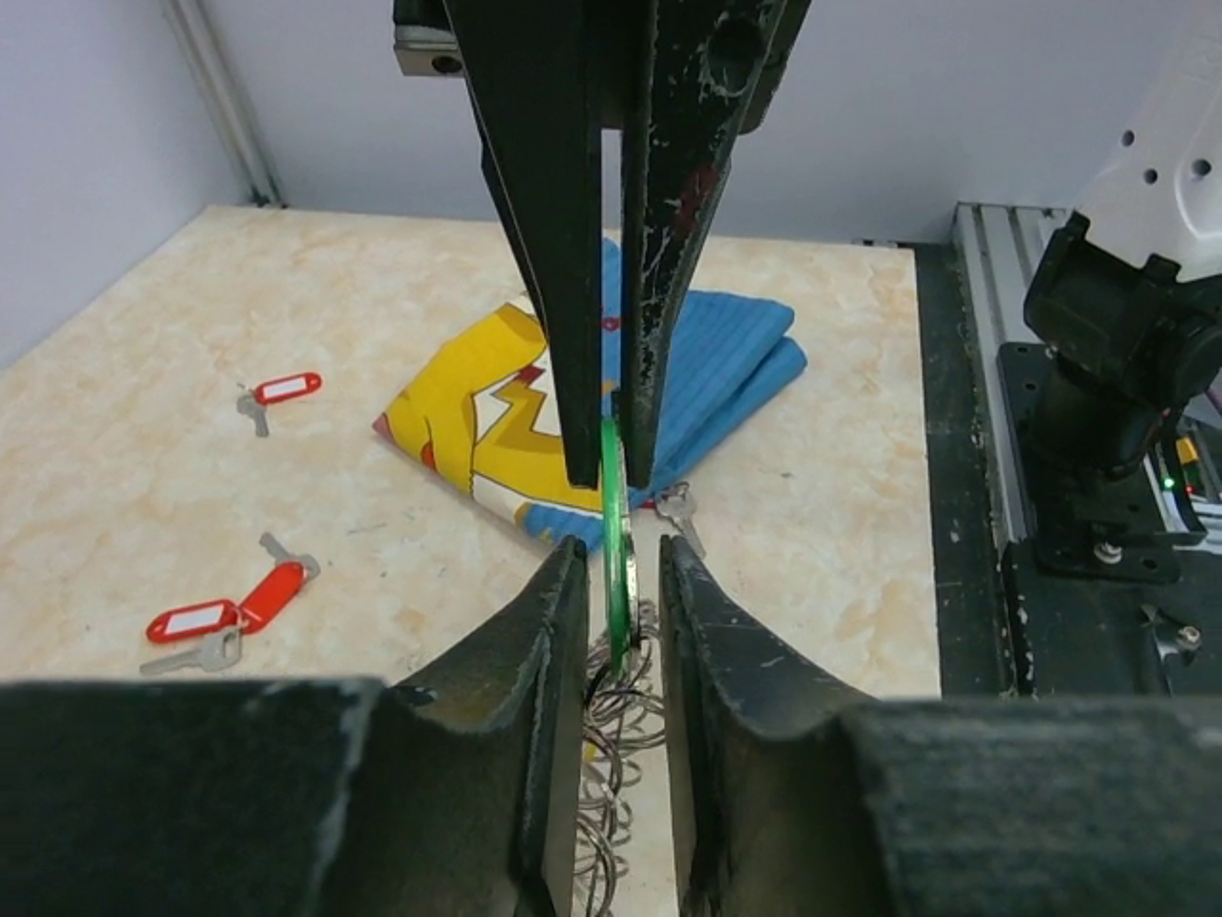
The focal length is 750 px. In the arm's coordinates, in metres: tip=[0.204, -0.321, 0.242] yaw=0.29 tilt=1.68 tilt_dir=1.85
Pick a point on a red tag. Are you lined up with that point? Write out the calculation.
Red tag: pixel (184, 621)
Spot straight below the gripper: (625, 555)
Error right in the image ≈ -0.271 m
Error up in the image ≈ 0.137 m (measured parallel to the ground, though from here the point appears below the landing spot)
Image right, in the arm's axes = (cos(yaw), sin(yaw)) = (cos(0.29), sin(0.29)) = (0.958, 0.286)
Image up, in the arm's axes = (-sin(yaw), cos(yaw)) = (-0.286, 0.958)
Move = error right × image right + error up × image up = -0.271 × (0.958, 0.286) + 0.137 × (-0.286, 0.958) = (-0.299, 0.054) m
Goal = tip + move = (0.204, -0.321) + (-0.299, 0.054) = (-0.095, -0.267) m
Length of the move = √((-0.299)² + 0.054²) = 0.304 m
Lined up (within 0.02 m)? 0.304 ≥ 0.02, so no
